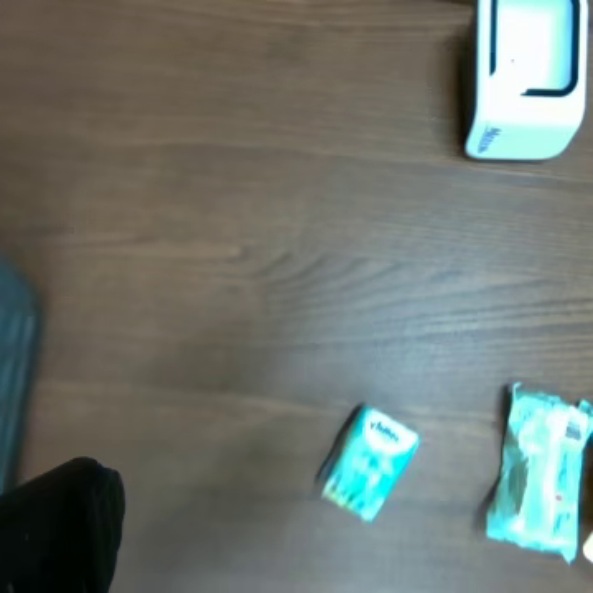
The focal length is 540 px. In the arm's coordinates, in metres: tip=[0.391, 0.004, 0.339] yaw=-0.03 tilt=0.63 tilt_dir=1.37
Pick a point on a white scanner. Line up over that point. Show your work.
White scanner: pixel (531, 32)
Spot straight below the gripper: (320, 409)
Offset right in the picture ≈ 0.152 m
Offset up in the picture ≈ 0.288 m
Picture right, in the arm's axes = (cos(yaw), sin(yaw)) = (cos(-0.03), sin(-0.03)) = (1.000, -0.030)
Picture up, in the arm's axes = (-sin(yaw), cos(yaw)) = (0.030, 1.000)
Move = offset right × picture right + offset up × picture up = 0.152 × (1.000, -0.030) + 0.288 × (0.030, 1.000) = (0.161, 0.283) m
Goal = tip + move = (0.391, 0.004) + (0.161, 0.283) = (0.552, 0.287) m
Length of the move = √(0.161² + 0.283²) = 0.326 m
Lined up already (within 0.02 m)? 0.326 ≥ 0.02, so no
